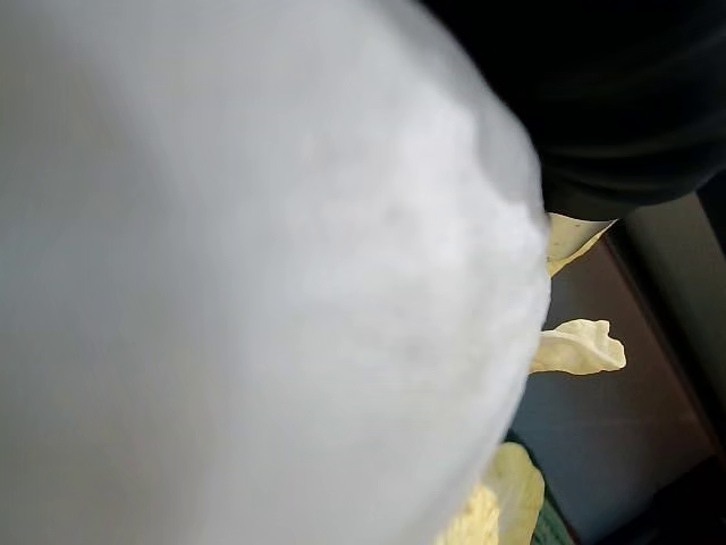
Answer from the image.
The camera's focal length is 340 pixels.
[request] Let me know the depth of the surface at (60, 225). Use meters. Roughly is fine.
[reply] Roughly 0.07 meters.
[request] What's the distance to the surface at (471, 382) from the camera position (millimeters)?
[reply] Roughly 87 millimeters.
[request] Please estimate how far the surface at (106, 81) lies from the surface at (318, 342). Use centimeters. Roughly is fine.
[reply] Roughly 8 centimeters.
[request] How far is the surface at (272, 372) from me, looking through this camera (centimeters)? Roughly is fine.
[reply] Roughly 9 centimeters.
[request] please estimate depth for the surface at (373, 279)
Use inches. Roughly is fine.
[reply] Roughly 4 inches.
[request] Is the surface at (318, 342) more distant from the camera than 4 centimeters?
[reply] Yep.
